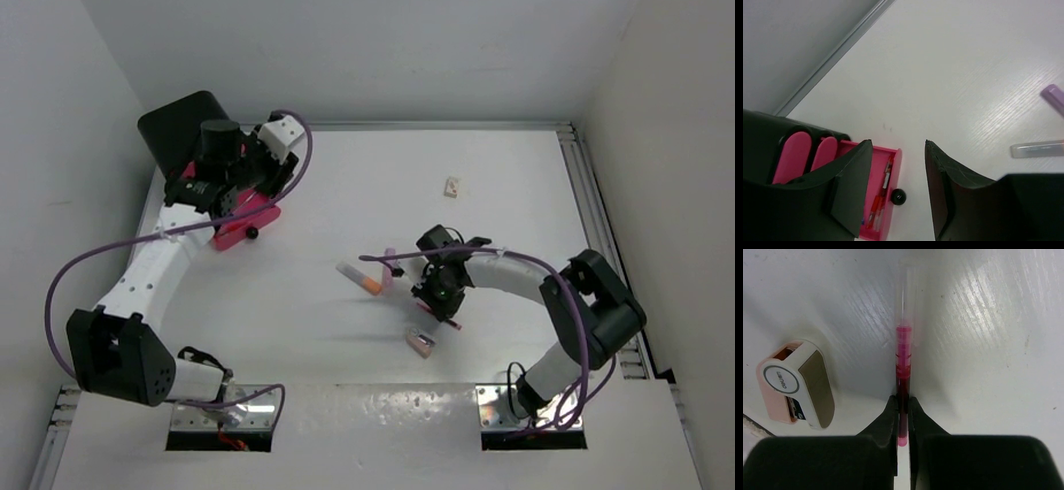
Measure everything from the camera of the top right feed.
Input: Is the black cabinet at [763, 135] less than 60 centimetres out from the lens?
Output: Yes
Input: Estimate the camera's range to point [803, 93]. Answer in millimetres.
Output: Its depth is about 525 millimetres.
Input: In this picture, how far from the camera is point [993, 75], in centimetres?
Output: Point [993, 75] sits about 37.9 centimetres away.
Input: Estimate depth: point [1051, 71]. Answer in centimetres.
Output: The camera is 35.1 centimetres from point [1051, 71].
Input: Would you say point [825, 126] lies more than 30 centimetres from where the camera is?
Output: Yes
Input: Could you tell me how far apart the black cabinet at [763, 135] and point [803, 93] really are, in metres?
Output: Somewhere around 0.267 metres.
